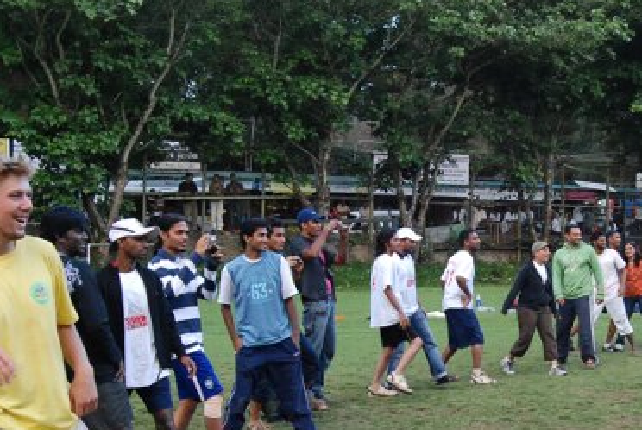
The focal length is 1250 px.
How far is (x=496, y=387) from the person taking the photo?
40.3ft

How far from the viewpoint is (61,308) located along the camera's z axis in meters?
4.69

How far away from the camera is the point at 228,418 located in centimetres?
842

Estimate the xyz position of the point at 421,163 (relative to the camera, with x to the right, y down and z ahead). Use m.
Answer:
(2.50, -1.28, 30.94)

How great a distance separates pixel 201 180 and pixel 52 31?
692 centimetres

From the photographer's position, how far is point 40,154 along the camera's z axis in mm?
26403

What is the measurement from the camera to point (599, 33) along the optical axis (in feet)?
96.3

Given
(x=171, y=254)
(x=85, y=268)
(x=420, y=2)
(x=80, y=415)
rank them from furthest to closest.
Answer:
1. (x=420, y=2)
2. (x=171, y=254)
3. (x=85, y=268)
4. (x=80, y=415)

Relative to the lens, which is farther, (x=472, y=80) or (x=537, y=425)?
(x=472, y=80)

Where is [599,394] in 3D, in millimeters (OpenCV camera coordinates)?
(2670, 1720, 11714)

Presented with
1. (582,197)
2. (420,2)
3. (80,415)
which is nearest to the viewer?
(80,415)

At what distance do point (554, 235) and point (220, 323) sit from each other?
15425mm

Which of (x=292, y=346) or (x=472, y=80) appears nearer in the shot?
(x=292, y=346)

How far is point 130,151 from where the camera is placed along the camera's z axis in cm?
2753

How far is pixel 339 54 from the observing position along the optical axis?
29.3m

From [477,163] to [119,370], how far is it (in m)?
26.9

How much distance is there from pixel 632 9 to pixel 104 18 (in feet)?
43.9

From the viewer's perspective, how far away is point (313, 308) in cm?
1085

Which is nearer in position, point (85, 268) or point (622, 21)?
point (85, 268)

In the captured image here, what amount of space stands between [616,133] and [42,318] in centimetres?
3135

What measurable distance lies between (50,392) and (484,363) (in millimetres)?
10505

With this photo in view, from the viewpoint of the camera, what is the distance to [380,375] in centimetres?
1184

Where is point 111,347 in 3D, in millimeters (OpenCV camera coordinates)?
(-1022, 655, 6231)
